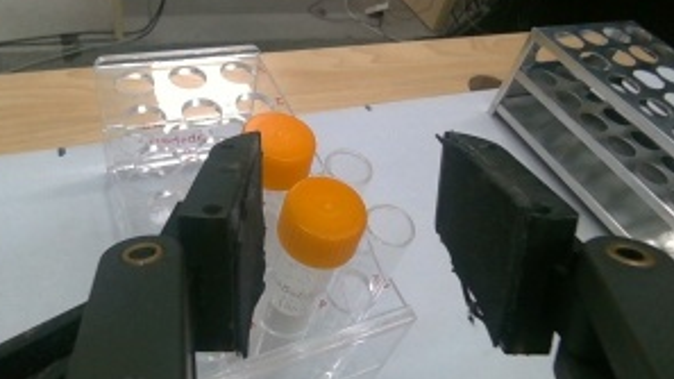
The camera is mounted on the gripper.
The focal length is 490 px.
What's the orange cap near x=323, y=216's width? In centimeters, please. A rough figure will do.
2 cm wide.
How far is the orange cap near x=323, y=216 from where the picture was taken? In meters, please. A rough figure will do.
0.12 m, roughly.
